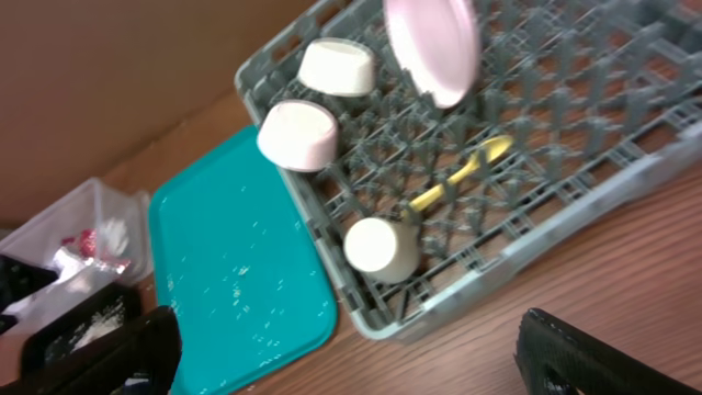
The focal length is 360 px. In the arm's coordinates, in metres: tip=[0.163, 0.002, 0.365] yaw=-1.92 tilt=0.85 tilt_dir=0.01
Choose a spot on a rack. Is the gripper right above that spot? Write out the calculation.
Rack: at (570, 165)
Going straight down, the gripper lands at: (466, 327)
Gap right in the image: about 0.143 m
Gap up in the image: about 0.186 m
Image right, in the arm's axes = (cos(yaw), sin(yaw)) = (cos(-1.92), sin(-1.92)) = (-0.342, -0.940)
Image up, in the arm's axes = (-sin(yaw), cos(yaw)) = (0.940, -0.342)
Move = gap right * image right + gap up * image up = 0.143 * (-0.342, -0.940) + 0.186 * (0.940, -0.342) = (0.126, -0.198) m
Goal = tip + move = (0.163, 0.002) + (0.126, -0.198) = (0.289, -0.196) m
Distance to move = sqrt(0.126^2 + (-0.198)^2) = 0.235 m
Lined up (within 0.02 m)? 0.235 >= 0.02, so no
